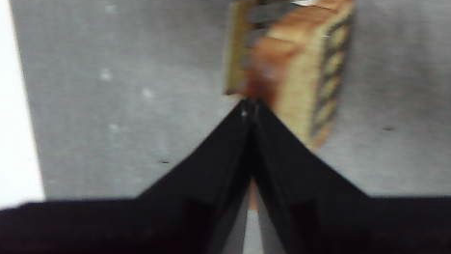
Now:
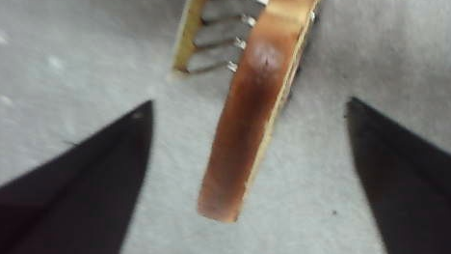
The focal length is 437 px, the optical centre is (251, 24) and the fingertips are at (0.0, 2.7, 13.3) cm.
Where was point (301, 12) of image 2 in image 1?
[298, 34]
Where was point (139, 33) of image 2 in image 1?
[206, 63]
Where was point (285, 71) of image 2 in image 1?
[282, 83]
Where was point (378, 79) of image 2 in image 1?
[409, 91]
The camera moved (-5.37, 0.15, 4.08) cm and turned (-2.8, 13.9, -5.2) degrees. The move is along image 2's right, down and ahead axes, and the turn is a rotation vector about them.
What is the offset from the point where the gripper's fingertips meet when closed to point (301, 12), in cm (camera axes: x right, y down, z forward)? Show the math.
In image 1: (298, 34)
Lens distortion: small
With the camera's turn undone = (298, 34) rotated by (2.8, -13.9, 5.2) degrees = (191, 12)
Shift in x = 191 - 301 = -110 px
Pixels from centre = 191 - 251 = -60 px
Depth = (focal length · move right - pixels from centre · move ahead) / shift = (437 · (-5.37) - (-60) · 4.08) / (-110) = (-2346.69 - (-244.8)) / (-110) = -2101.89 / (-110) = 19.1 cm
Right of the camera = (x - centre x) · depth / focal length = (301 - 251) · 19.1 / 437 = 2.2 cm
Down from the camera = (y - centre y) · depth / focal length = (12 - 24) · 19.1 / 437 = -0.5 cm
From the fingertips = (right, down, depth) - fingertips = (2.2, -0.5, 19.1) - (0.0, 2.7, 13.3) = (2.2, -3.2, 5.8) cm
Between the fingers? no
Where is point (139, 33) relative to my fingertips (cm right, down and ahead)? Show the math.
In image 1: (206, 63)
Lens distortion: small
With the camera's turn undone = (206, 63) rotated by (2.8, -13.9, 5.2) degrees = (92, 34)
Shift in x = 92 - 139 = -47 px
Pixels from centre = 92 - 251 = -159 px
Depth = (focal length · move right - pixels from centre · move ahead) / shift = (437 · (-5.37) - (-159) · 4.08) / (-47) = (-2346.69 - (-648.72)) / (-47) = -1697.97 / (-47) = 36.1 cm
Right of the camera = (x - centre x) · depth / focal length = (139 - 251) · 36.1 / 437 = -9.3 cm
Down from the camera = (y - centre y) · depth / focal length = (33 - 24) · 36.1 / 437 = 0.7 cm
From the fingertips = (right, down, depth) - fingertips = (-9.3, 0.7, 36.1) - (0.0, 2.7, 13.3) = (-9.3, -2.0, 22.8) cm
Between the fingers? no
